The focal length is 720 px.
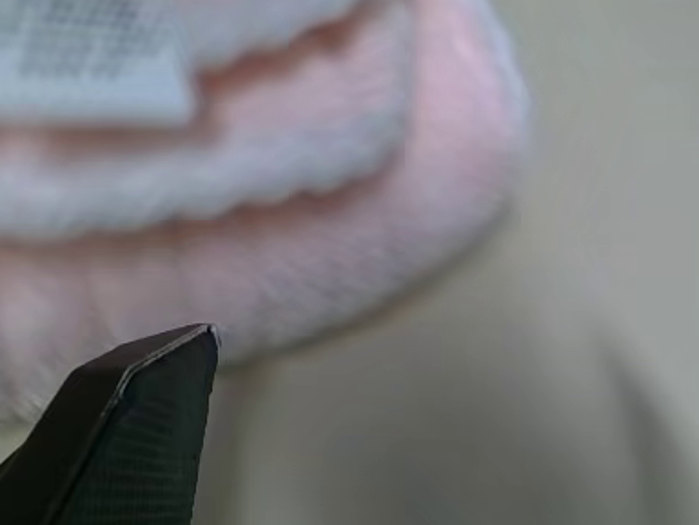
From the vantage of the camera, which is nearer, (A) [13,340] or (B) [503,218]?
(A) [13,340]

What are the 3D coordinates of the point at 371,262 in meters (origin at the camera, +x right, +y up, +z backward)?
(0.004, 0.000, -0.138)

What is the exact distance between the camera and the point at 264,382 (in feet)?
0.40

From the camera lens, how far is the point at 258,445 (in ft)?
0.38

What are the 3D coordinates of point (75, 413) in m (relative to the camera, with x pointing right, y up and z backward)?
(-0.026, -0.015, -0.070)

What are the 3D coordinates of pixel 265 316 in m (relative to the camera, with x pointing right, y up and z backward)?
(-0.014, -0.010, -0.125)

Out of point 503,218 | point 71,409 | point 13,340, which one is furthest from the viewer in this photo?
point 503,218

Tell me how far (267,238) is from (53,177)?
0.04 m

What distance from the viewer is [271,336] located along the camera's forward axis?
0.12 meters

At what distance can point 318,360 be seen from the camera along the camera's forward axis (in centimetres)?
12.7

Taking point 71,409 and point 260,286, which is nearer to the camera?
point 71,409

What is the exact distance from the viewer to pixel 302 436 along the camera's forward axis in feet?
0.39

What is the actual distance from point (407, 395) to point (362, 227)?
33 mm

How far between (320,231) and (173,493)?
6.4 centimetres

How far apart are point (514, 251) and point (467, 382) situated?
36 millimetres

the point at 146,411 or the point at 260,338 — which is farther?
the point at 260,338

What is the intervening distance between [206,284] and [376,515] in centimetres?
4.8

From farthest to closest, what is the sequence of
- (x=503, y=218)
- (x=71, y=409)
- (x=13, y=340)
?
(x=503, y=218) → (x=13, y=340) → (x=71, y=409)

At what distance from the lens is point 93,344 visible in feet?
0.36

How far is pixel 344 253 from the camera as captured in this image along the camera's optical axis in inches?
5.35

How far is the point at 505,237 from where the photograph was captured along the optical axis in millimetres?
157

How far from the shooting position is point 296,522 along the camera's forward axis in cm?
11.2

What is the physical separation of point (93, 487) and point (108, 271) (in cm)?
5.7
